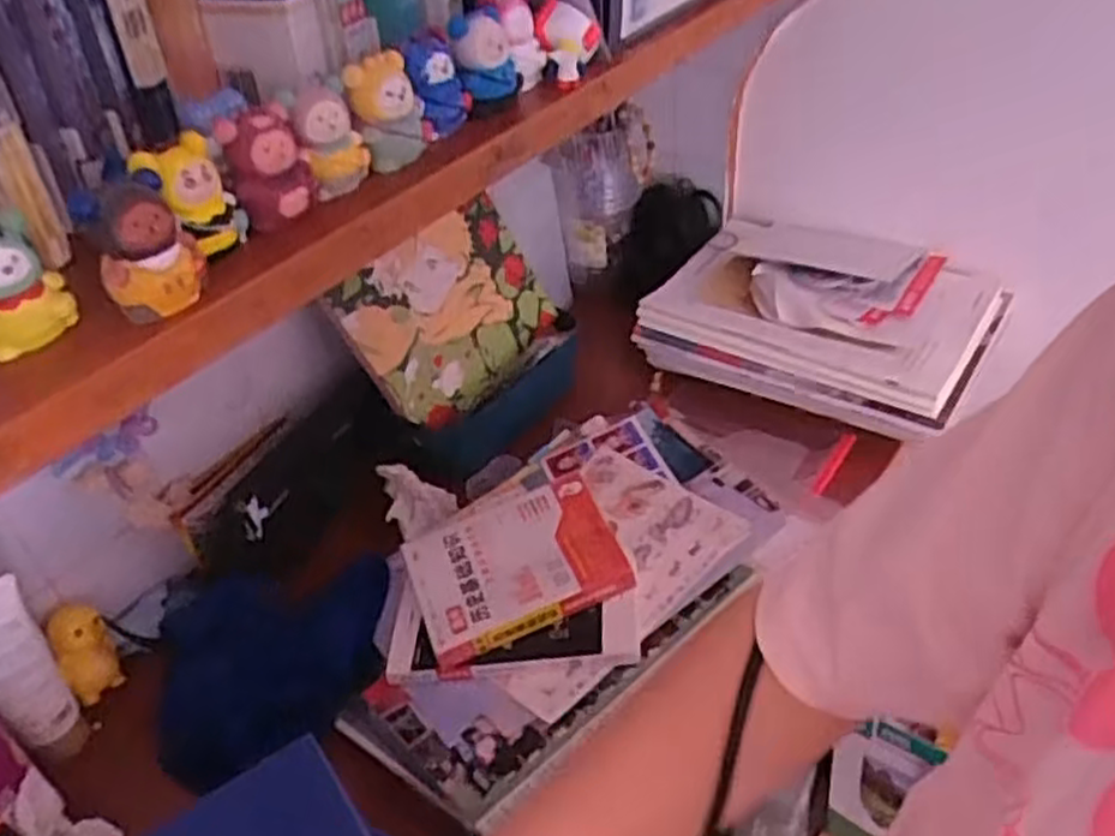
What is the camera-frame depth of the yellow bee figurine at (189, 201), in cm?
39.7
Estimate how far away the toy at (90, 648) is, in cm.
65.1
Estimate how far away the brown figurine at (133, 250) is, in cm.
37.2
